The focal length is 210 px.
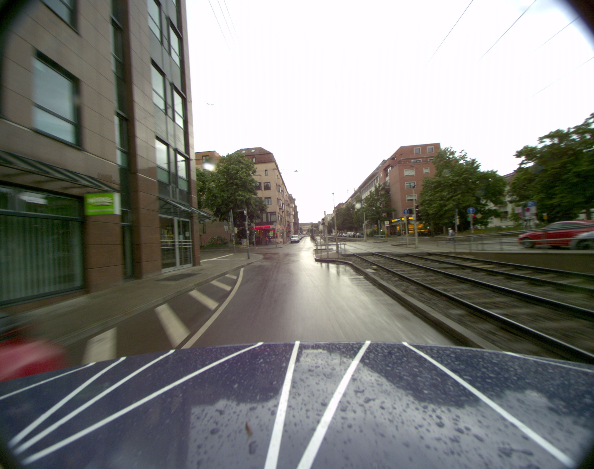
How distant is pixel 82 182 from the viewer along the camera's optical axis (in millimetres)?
5758

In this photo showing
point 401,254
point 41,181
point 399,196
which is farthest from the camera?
point 399,196

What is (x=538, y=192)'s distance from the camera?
20722mm

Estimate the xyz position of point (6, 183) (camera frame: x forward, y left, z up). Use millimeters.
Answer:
(4170, 5826, 1063)

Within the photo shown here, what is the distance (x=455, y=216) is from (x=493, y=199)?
13690 mm

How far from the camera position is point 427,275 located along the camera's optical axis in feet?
27.5

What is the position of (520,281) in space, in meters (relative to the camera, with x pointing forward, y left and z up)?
(7.16, -7.62, -1.52)

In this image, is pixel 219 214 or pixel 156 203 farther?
pixel 219 214

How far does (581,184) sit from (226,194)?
126 feet

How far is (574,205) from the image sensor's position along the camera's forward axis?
60.9 ft

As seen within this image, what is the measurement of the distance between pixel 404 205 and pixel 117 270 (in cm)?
4777

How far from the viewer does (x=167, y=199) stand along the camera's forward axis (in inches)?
370

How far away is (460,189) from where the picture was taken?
31047 millimetres

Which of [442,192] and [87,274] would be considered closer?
[87,274]

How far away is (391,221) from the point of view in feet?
161

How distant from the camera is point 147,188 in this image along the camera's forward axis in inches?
316

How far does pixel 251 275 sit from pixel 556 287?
34.1ft

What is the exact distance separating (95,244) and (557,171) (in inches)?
1332

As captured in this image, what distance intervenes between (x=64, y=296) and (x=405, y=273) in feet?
38.0

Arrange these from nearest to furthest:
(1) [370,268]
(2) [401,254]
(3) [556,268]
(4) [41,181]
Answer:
(4) [41,181] < (3) [556,268] < (1) [370,268] < (2) [401,254]

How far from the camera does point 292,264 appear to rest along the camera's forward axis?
40.7ft

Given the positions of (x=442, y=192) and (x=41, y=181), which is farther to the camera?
(x=442, y=192)

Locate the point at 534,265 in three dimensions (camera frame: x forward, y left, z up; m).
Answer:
(8.05, -9.12, -1.11)
